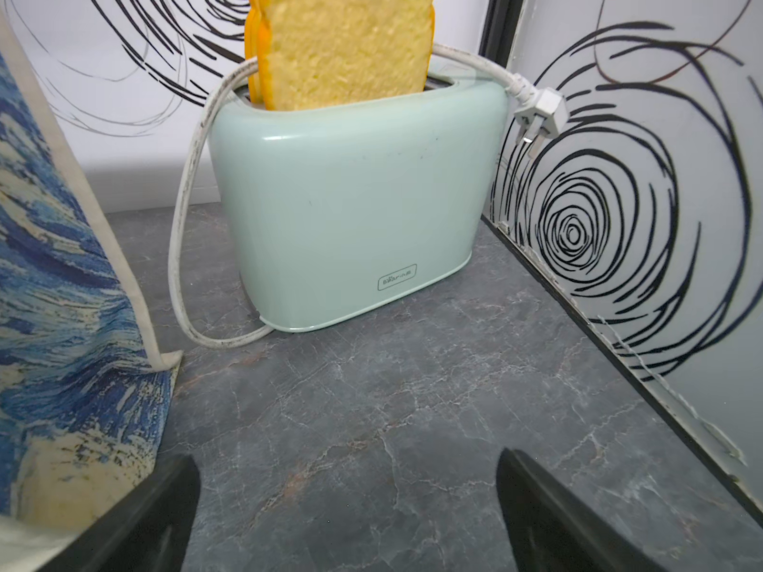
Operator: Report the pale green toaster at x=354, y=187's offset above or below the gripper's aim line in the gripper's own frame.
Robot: Up 1.9 in
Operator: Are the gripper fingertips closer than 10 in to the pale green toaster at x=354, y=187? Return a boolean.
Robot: True
